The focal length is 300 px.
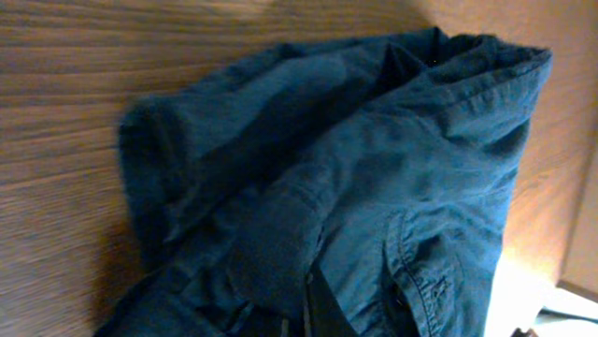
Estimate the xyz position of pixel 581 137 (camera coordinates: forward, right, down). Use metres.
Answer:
(0.572, 0.537, -0.061)

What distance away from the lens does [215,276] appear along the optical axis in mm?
122

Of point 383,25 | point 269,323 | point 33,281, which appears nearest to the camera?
point 269,323

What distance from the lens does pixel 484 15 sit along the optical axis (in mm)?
245

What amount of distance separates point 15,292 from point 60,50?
0.254ft

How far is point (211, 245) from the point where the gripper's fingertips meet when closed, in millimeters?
42

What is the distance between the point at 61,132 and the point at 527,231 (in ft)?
1.900

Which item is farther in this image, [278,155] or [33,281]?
[278,155]

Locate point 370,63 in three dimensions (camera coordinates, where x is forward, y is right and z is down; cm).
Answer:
(16.6, 3.9, -5.8)

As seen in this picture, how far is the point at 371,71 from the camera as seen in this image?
167mm

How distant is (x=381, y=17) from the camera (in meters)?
0.172

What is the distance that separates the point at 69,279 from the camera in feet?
0.341

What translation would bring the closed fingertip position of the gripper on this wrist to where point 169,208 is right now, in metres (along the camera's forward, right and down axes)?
(0.022, -0.049, -0.019)

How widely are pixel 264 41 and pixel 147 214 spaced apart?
86mm

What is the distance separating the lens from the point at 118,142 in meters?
0.105

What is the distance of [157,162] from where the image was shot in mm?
113

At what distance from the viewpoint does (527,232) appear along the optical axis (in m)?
0.469

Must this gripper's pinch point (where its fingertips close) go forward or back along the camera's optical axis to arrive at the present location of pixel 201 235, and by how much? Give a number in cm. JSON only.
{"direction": "forward", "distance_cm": 2.6}

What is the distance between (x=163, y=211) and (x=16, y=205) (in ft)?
0.139

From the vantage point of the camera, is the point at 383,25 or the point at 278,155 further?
the point at 383,25

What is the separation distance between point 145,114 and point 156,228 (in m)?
0.044

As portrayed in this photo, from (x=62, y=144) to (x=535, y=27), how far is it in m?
0.419

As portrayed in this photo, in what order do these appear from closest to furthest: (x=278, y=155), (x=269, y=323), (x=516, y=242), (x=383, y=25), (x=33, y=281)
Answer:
1. (x=269, y=323)
2. (x=33, y=281)
3. (x=278, y=155)
4. (x=383, y=25)
5. (x=516, y=242)

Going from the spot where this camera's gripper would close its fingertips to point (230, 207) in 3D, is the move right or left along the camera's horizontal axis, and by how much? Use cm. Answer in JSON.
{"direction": "left", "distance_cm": 2.8}

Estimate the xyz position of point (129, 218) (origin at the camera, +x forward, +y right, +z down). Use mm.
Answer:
(112, -63, 18)

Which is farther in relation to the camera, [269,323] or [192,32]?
[192,32]

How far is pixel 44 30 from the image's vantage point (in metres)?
0.087
